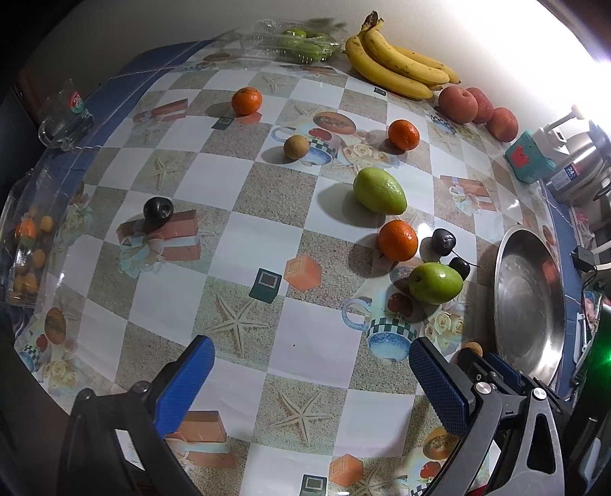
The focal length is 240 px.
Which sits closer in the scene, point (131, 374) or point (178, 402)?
point (178, 402)

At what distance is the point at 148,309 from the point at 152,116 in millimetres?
266

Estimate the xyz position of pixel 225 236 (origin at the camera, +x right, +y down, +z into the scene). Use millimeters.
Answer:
(-72, -27, 191)

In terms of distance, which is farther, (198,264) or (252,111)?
(252,111)

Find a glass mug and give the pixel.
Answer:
(63, 118)

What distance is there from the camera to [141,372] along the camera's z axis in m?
0.15

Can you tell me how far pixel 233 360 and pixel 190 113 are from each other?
0.29m

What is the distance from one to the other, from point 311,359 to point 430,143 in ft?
1.01

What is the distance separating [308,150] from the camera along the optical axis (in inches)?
8.40

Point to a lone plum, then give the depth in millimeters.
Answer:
(157, 209), 166 millimeters

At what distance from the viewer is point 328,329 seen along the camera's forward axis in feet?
0.59

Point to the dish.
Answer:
(528, 301)

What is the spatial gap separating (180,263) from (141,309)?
56mm

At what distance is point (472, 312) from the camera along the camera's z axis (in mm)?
204

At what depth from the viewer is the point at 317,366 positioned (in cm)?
17.2

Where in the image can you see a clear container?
[27,260]

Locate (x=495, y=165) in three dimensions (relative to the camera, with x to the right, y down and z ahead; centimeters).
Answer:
(32.1, -17.9, 28.1)

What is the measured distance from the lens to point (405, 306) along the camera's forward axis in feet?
0.64

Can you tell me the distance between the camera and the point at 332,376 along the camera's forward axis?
17.1 cm

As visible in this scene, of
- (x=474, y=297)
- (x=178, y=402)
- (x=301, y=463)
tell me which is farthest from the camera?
(x=474, y=297)

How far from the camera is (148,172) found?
0.651 ft
